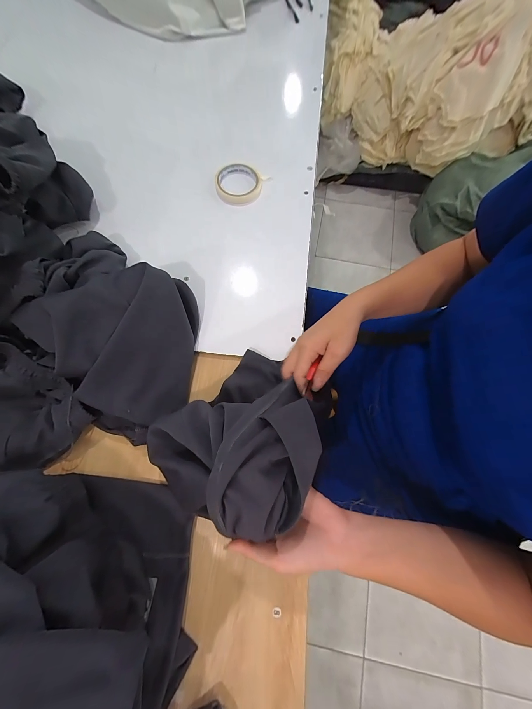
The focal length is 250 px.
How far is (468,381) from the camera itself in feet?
0.869

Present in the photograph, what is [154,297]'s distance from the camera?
0.364 m

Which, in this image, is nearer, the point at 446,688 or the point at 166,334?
the point at 166,334

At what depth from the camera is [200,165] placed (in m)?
1.136

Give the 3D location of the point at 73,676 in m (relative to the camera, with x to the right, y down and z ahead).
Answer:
(-0.156, 0.260, 0.205)

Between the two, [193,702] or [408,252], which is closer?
[193,702]

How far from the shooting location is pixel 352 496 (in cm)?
39.3

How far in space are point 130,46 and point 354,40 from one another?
3.872ft

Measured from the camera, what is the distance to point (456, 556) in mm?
259

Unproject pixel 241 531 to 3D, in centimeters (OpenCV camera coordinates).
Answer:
(-2.5, 17.7, 25.4)

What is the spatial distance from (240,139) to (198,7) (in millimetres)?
423

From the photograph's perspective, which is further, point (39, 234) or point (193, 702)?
point (39, 234)

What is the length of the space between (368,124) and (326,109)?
22.1cm

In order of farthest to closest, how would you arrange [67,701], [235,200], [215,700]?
[235,200] > [215,700] > [67,701]

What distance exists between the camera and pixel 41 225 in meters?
0.419

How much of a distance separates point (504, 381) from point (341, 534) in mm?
220

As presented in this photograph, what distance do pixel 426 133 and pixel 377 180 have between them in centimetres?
29.6

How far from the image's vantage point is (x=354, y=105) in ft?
4.251

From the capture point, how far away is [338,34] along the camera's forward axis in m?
1.185

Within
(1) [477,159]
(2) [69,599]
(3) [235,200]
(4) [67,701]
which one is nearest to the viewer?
(4) [67,701]

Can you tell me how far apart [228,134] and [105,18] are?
0.430 metres

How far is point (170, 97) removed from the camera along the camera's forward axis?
2.757 feet

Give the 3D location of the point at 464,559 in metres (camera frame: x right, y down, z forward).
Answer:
(0.200, 0.207, 0.257)
